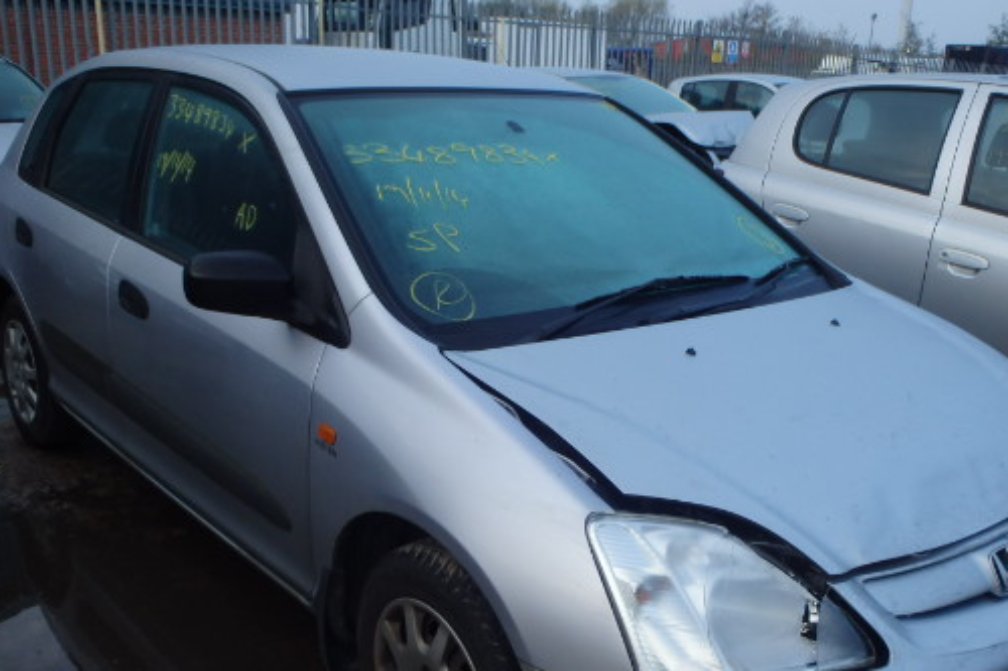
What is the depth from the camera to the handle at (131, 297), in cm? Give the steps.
Edges: (117, 285), (149, 316)
True size parallel to the image plane ≈ 11.8 cm
Apparent size = √((149 − 117)² + (316 − 285)²) = 45 px
Focal length ≈ 1040 px
Depth = focal length × true size ÷ apparent size = 1040 × 11.8 ÷ 45 = 272.7 cm
